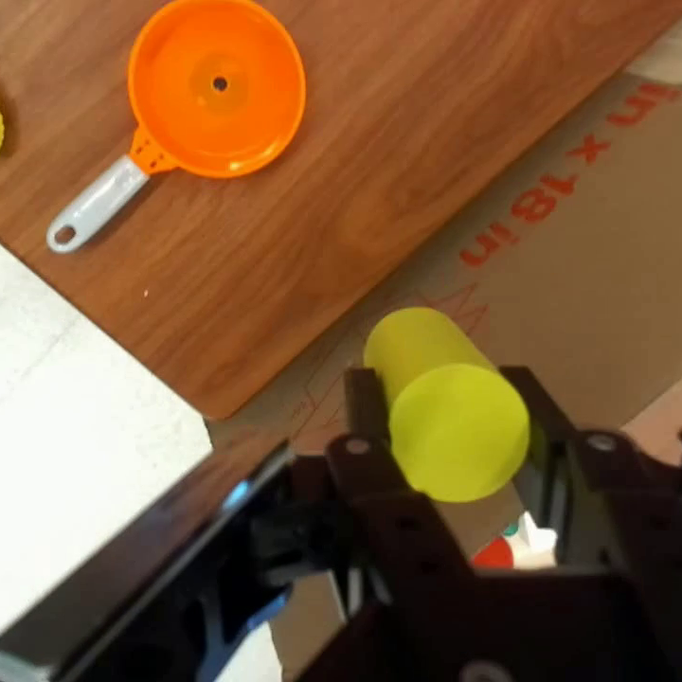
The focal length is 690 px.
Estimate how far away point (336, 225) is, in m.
0.415
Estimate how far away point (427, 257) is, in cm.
42.6
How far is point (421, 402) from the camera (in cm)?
14.3
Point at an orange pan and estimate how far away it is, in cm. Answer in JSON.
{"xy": [215, 60], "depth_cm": 36.8}
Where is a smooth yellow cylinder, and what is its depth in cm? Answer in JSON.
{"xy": [459, 415], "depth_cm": 14.4}
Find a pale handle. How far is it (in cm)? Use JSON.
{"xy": [115, 188], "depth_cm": 35.6}
